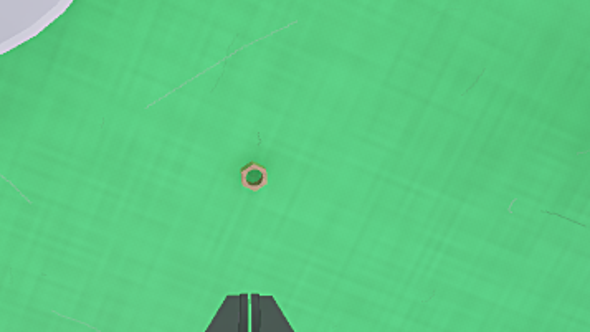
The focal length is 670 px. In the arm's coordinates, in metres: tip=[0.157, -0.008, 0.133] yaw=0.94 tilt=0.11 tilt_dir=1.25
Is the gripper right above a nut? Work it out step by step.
Nut: pixel (253, 184)
Spot straight below the gripper: (224, 197)
Offset right in the image ≈ 0.012 m
Offset up in the image ≈ 0.006 m
Image right, in the arm's axes = (cos(yaw), sin(yaw)) = (cos(0.94), sin(0.94)) = (0.590, 0.808)
Image up, in the arm's axes = (-sin(yaw), cos(yaw)) = (-0.808, 0.590)
Move = offset right × image right + offset up × image up = 0.012 × (0.590, 0.808) + 0.006 × (-0.808, 0.590) = (0.002, 0.013) m
Target = tip + move = (0.157, -0.008) + (0.002, 0.013) = (0.159, 0.005) m
Length of the move = √(0.002² + 0.013²) = 0.013 m
Lined up (within 0.02 m)? 0.013 < 0.02, so yes
